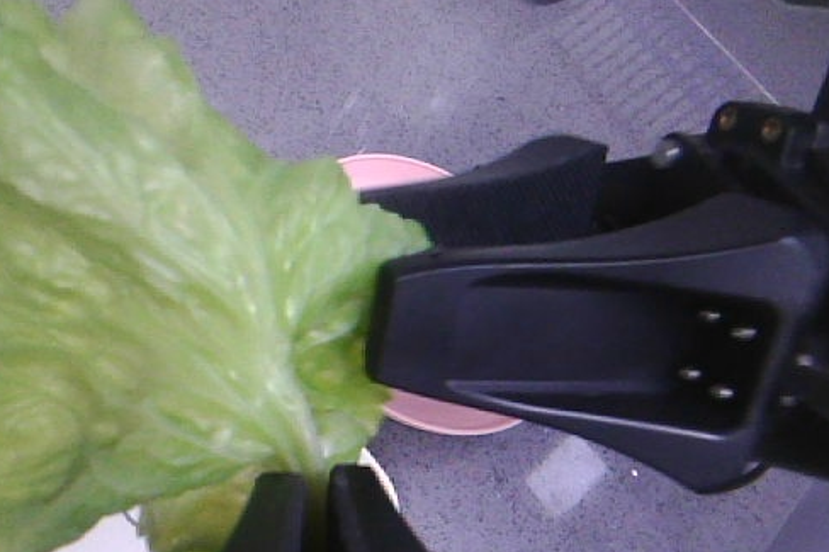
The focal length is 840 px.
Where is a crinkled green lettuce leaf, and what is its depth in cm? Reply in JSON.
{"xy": [123, 298], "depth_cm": 11.8}
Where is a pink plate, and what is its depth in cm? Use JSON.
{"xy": [369, 170], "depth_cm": 54.3}
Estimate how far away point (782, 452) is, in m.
0.160
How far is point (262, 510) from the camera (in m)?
0.101
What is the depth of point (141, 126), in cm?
11.3
